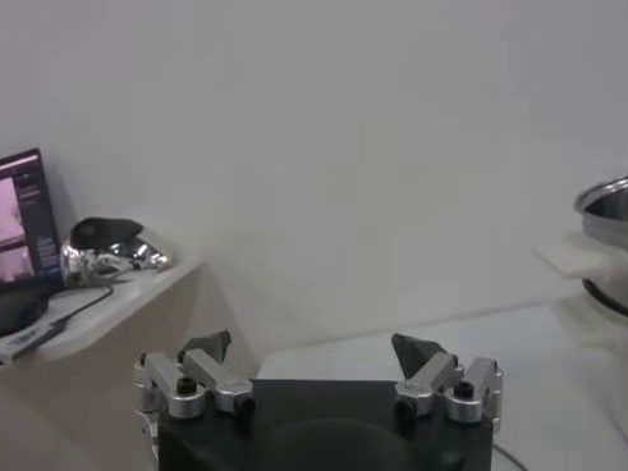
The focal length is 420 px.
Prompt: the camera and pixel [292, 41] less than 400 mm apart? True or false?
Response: false

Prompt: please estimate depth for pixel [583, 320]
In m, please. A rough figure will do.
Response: 0.35 m

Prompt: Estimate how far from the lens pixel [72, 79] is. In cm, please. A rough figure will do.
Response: 73 cm

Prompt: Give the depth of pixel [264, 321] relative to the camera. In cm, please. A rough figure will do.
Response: 75 cm

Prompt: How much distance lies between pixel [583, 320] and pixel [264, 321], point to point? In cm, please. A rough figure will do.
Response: 51 cm

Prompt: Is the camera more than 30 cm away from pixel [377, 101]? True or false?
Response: true

